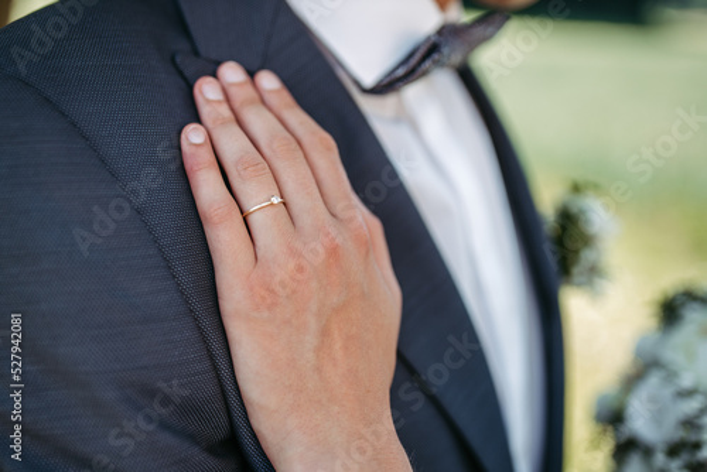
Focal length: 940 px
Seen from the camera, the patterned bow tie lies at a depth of twenty-four inches.
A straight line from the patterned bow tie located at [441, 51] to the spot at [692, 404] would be twelve inches long.
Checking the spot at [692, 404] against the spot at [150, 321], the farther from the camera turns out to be the spot at [692, 404].
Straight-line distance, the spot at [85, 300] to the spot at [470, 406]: ten inches.
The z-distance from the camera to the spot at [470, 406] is twenty-three inches.
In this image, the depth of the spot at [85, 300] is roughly eighteen inches.
